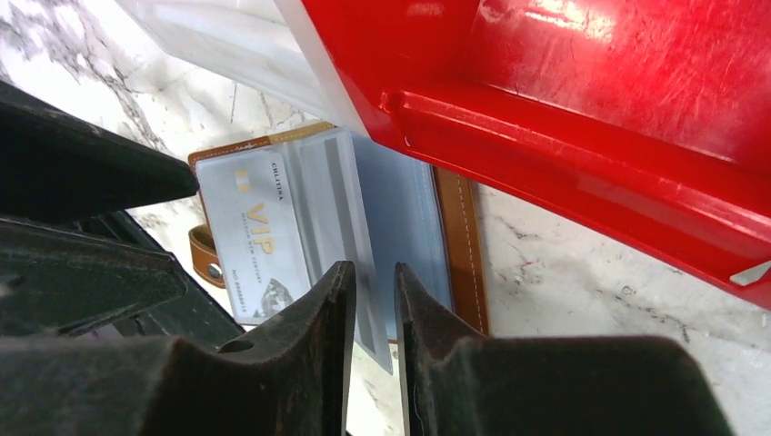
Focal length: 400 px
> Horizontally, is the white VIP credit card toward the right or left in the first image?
Left
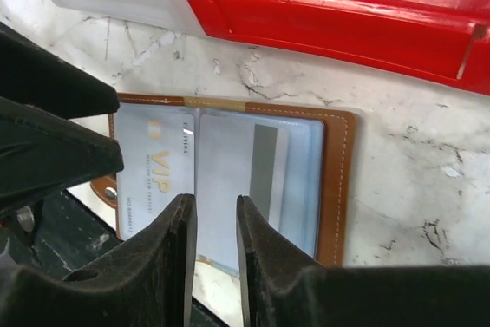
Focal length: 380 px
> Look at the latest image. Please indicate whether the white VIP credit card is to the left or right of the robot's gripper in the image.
Left
